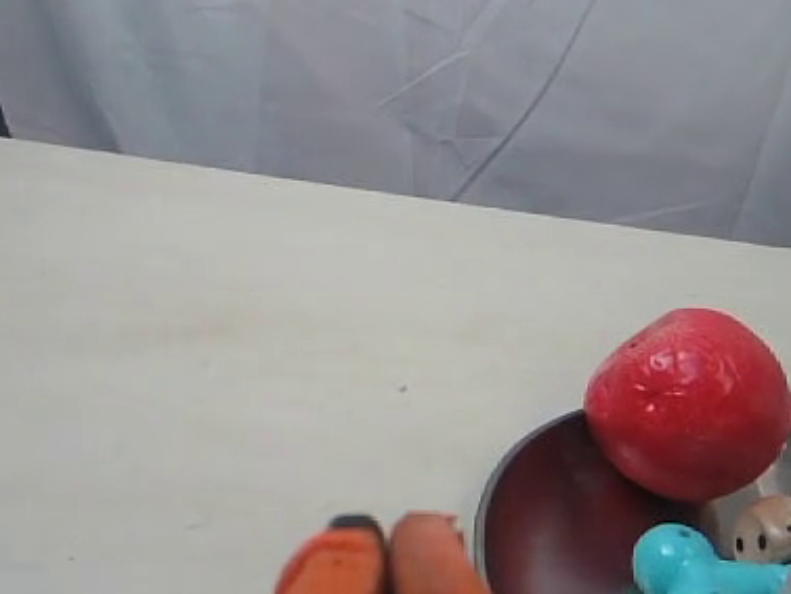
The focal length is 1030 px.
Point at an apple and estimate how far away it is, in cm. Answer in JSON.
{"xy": [689, 410], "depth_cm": 41.2}
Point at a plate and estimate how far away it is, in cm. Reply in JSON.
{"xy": [563, 517], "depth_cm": 42.8}
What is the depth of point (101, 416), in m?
0.441
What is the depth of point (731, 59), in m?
0.798
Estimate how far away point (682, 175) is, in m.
0.844
